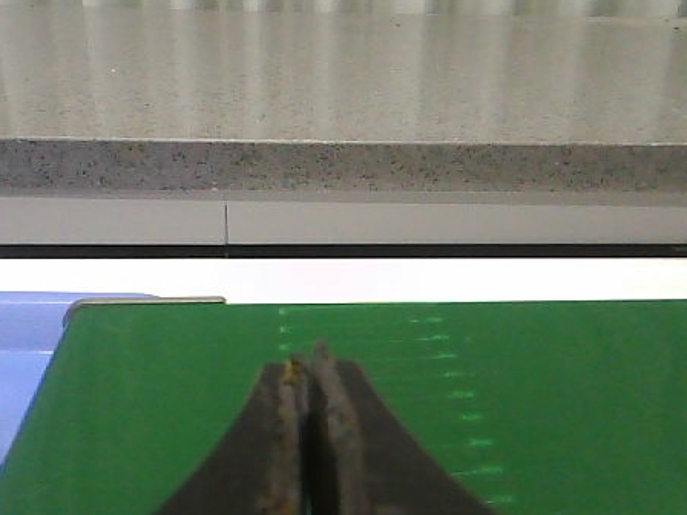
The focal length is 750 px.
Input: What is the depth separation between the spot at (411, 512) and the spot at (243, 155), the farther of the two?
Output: 46.1 cm
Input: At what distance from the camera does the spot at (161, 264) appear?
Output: 56.0 cm
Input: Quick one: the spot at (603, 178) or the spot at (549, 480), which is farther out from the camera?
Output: The spot at (603, 178)
